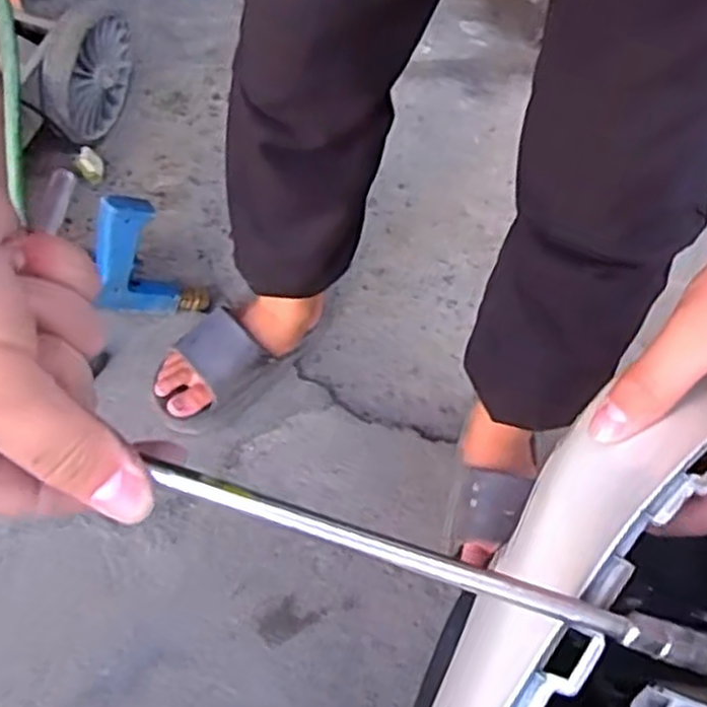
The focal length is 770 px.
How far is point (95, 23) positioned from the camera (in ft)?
3.395

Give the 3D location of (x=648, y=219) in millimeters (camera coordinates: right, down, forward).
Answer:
(221, -100, 585)

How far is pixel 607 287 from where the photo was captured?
660mm

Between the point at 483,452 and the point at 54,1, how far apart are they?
1089 mm

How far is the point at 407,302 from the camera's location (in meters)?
1.093

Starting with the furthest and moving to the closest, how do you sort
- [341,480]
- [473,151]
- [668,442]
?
[473,151], [341,480], [668,442]

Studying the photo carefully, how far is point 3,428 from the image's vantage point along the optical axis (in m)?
0.196

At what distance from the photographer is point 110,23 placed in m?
1.055

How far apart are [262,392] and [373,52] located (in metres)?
0.495

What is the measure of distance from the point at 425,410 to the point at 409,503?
0.136 m

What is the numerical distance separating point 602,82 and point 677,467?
1.184 feet

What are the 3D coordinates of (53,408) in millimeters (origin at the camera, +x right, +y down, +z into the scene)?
(-80, 15, 202)

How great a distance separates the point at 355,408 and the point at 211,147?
47.4cm

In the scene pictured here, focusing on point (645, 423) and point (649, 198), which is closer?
point (645, 423)

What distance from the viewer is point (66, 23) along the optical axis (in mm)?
1011

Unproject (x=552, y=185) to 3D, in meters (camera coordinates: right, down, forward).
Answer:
(0.157, -0.133, 0.615)

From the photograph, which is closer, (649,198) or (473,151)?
(649,198)

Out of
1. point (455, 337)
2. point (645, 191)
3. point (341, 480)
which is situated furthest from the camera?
point (455, 337)

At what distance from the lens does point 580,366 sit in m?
0.746

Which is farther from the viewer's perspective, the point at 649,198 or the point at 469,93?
the point at 469,93

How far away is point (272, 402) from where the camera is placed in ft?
3.269

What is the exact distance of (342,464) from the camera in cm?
96.3

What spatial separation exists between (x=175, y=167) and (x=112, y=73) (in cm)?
16.3
